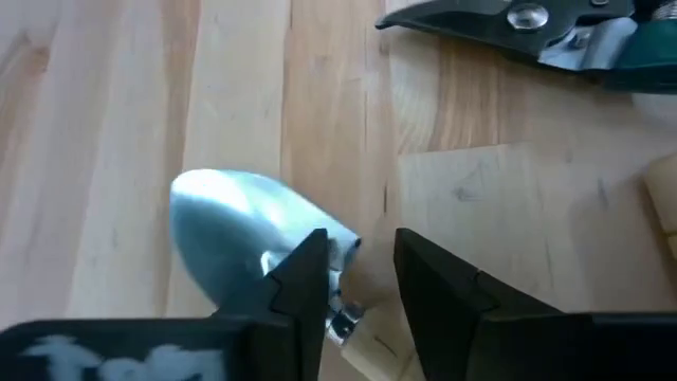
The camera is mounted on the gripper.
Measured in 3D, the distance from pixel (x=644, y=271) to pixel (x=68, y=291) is 0.196 m.
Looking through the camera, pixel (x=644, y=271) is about 0.095 m away.
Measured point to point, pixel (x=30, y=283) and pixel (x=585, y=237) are 0.202 m apart.
